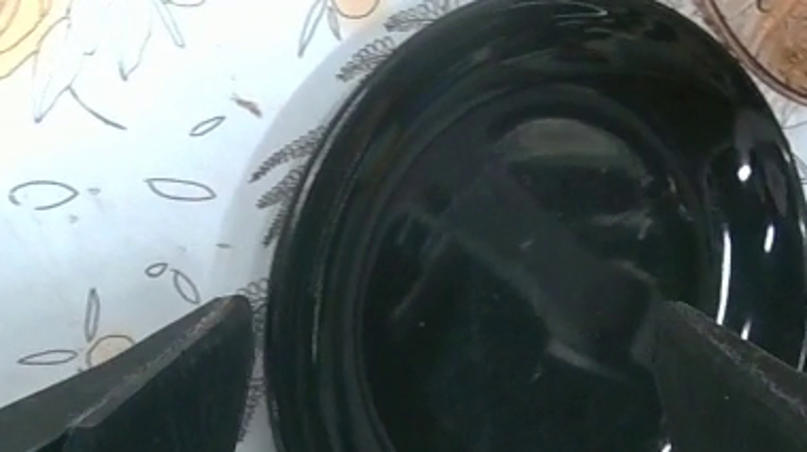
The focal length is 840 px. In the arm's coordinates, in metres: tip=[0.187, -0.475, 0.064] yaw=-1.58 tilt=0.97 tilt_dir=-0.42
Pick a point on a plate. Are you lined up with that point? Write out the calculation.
Plate: at (563, 160)
Spot straight below the gripper: (376, 302)
Error right in the picture ≈ 0.047 m
Error up in the picture ≈ 0.031 m
Picture right, in the arm's axes = (cos(yaw), sin(yaw)) = (cos(-1.58), sin(-1.58)) = (-0.009, -1.000)
Picture up, in the arm's axes = (-sin(yaw), cos(yaw)) = (1.000, -0.009)
Move = error right · picture right + error up · picture up = 0.047 · (-0.009, -1.000) + 0.031 · (1.000, -0.009) = (0.031, -0.047) m
Target = tip + move = (0.187, -0.475) + (0.031, -0.047) = (0.218, -0.522) m
Length of the move = √(0.031² + (-0.047)²) = 0.056 m
Lined up (within 0.02 m)? 0.056 ≥ 0.02, so no
